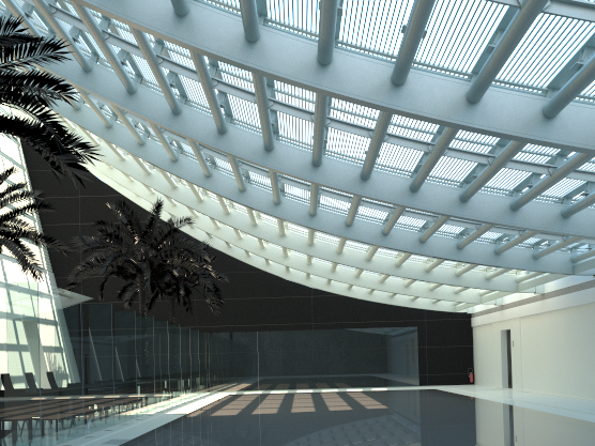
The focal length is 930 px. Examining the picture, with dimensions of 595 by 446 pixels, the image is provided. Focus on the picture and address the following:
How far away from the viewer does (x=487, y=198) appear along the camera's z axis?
17939 mm

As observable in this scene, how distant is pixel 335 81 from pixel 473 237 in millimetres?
10727

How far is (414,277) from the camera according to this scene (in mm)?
29905

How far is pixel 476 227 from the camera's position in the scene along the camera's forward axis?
21.0m

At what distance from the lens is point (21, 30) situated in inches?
457

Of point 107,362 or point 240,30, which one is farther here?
point 107,362

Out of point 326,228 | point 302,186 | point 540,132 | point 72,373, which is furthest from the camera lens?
point 326,228

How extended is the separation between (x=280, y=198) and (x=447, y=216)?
22.6ft

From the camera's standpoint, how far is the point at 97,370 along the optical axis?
1842 centimetres

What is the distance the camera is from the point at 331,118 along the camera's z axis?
15114 millimetres

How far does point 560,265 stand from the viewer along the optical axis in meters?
23.9

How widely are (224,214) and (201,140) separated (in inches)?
479

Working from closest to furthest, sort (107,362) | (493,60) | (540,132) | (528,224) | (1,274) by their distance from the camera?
(493,60), (540,132), (1,274), (528,224), (107,362)

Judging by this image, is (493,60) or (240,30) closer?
(493,60)

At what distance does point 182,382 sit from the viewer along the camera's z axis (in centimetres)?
3139

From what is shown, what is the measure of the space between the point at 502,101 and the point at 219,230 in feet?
82.2

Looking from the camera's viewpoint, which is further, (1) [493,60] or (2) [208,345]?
(2) [208,345]

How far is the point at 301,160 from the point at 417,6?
28.4ft

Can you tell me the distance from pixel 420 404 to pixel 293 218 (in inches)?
260

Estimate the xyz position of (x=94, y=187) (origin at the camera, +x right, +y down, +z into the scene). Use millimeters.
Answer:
(-9365, -1599, 43314)

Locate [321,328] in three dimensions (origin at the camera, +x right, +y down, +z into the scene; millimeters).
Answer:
(1097, 4828, 42305)

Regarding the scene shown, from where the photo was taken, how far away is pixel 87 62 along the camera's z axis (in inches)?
707

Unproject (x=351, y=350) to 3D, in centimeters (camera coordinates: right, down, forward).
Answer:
(238, 561, 4086)
